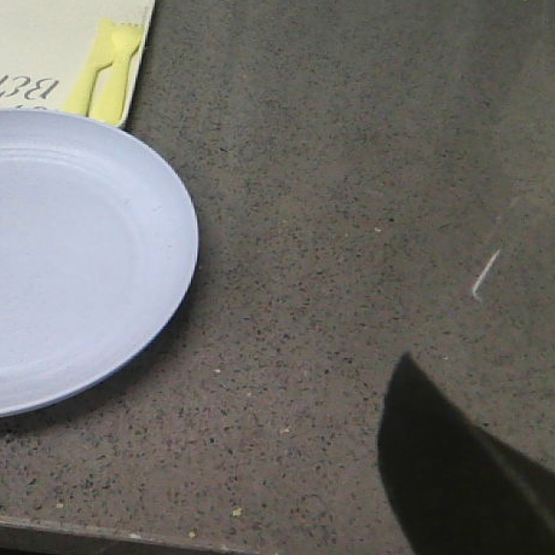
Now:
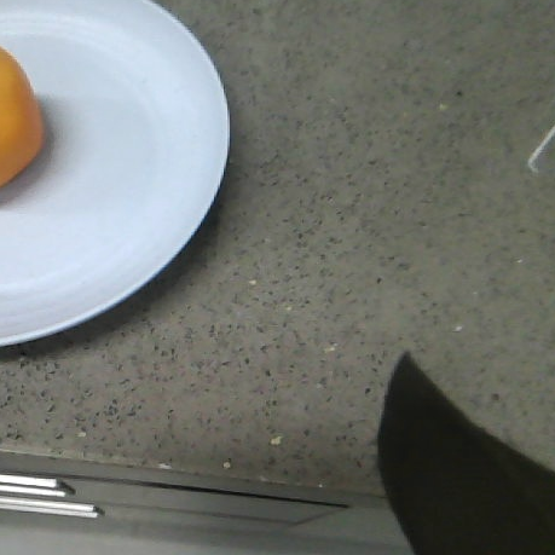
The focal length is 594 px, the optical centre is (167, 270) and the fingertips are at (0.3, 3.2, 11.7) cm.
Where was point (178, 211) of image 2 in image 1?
[153, 306]
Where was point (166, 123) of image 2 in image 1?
[144, 236]
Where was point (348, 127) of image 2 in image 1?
[299, 244]
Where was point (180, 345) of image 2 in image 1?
[152, 425]
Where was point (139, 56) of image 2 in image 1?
[123, 180]
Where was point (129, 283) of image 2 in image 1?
[108, 366]
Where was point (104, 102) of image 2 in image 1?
[91, 217]
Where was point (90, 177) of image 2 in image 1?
[76, 277]
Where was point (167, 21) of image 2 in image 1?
[147, 152]
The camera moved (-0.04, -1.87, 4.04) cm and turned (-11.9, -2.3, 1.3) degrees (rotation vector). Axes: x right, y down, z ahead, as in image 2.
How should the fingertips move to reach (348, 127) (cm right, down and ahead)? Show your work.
Match in image 1: (299, 244)
Lens distortion: small
With the camera's turn undone = (299, 244) rotated by (11.9, 2.3, -1.3) degrees = (327, 113)
Disparity in x = 327 - 348 = -21 px
Pixels from centre = 327 - 167 = 160 px
Depth = (focal length * move right - pixels from centre * move ahead) / disparity = (594 * (-0.04) - 160 * 4.04) / (-21) = (-23.76 - 646.4) / (-21) = -670.16 / (-21) = 31.9 cm
Right of the camera = (x - centre x) * depth / focal length = (348 - 167) * 31.9 / 594 = 9.7 cm
Down from the camera = (y - centre y) * depth / focal length = (127 - 270) * 31.9 / 594 = -7.7 cm
From the fingertips = (right, down, depth) - fingertips = (9.7, -7.7, 31.9) - (0.3, 3.2, 11.7) = (9.4, -10.9, 20.2) cm
Between the fingers? no
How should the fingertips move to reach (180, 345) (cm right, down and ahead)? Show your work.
Match in image 1: (152, 425)
Lens distortion: small
With the camera's turn undone = (152, 425) rotated by (11.9, 2.3, -1.3) degrees = (178, 298)
Disparity in y = 298 - 345 = -47 px
Pixels from centre = 298 - 270 = 28 px
Depth = (focal length * move down - pixels from centre * move ahead) / disparity = (594 * (-1.87) - 28 * 4.04) / (-47) = (-1110.78 - 113.12) / (-47) = -1223.9 / (-47) = 26.0 cm
Right of the camera = (x - centre x) * depth / focal length = (180 - 167) * 26.0 / 594 = 0.6 cm
Down from the camera = (y - centre y) * depth / focal length = (345 - 270) * 26.0 / 594 = 3.3 cm
From the fingertips = (right, down, depth) - fingertips = (0.6, 3.3, 26.0) - (0.3, 3.2, 11.7) = (0.3, 0.1, 14.3) cm
Between the fingers? no
